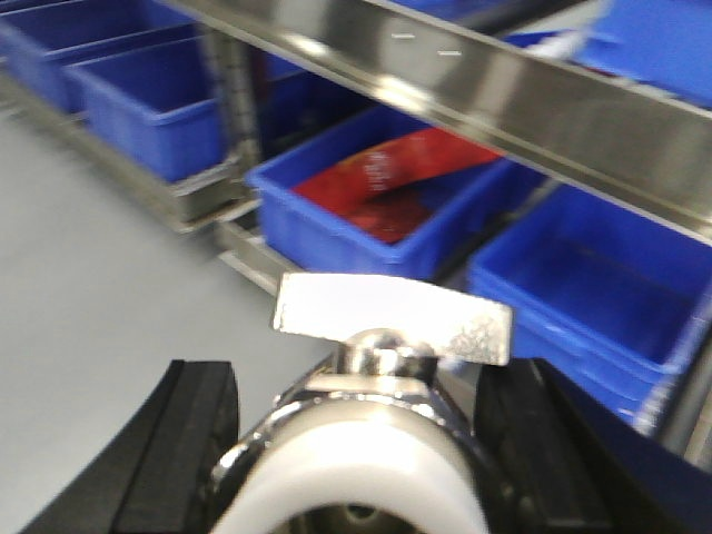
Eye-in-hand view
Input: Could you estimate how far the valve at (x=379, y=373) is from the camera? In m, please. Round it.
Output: 0.11
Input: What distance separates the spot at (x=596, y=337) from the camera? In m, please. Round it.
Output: 0.79
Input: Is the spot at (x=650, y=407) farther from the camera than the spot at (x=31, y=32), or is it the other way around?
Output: spot at (x=31, y=32)
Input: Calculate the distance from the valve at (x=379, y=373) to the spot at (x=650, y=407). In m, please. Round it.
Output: 0.83
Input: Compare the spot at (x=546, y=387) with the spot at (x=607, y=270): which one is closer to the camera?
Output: spot at (x=546, y=387)
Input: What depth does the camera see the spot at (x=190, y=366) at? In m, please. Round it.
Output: 0.11
